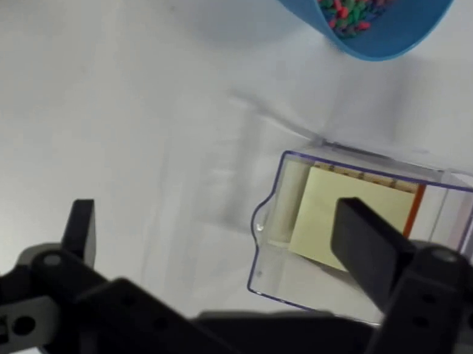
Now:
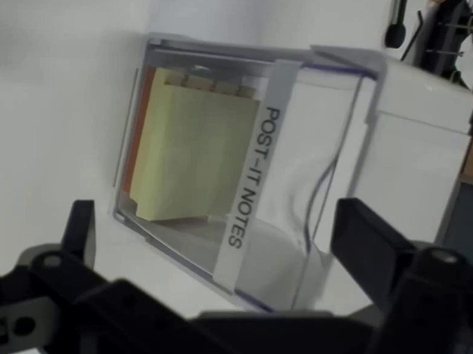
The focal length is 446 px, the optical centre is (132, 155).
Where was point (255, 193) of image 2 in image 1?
hidden
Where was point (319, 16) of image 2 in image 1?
[440, 102]
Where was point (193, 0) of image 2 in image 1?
[352, 108]
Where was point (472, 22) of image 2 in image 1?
out of view
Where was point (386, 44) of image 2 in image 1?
out of view
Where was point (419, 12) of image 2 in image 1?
out of view
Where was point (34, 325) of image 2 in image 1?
on the gripper
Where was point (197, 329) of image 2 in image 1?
on the gripper
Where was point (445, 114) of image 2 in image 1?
out of view
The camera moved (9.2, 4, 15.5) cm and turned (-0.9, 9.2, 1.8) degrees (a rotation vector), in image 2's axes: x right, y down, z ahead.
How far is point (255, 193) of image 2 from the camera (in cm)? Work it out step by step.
In image 1: hidden, so can't triangulate
Depth by eye: about 18.3 cm
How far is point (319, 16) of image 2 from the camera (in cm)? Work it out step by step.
In image 1: (440, 102)
Lens distortion: small
Without the rotation = (440, 102) rotated by (0.9, -9.2, -1.8) degrees = (343, 92)
Shift in y = 92 - 16 = 76 px
Pixels from centre = 92 - 155 = -63 px
Depth = (focal length * move down - pixels from centre * move ahead) / shift = (446 * 4 - (-63) * 15.5) / 76 = (1784 - (-976.5)) / 76 = 2760.5 / 76 = 36.3 cm
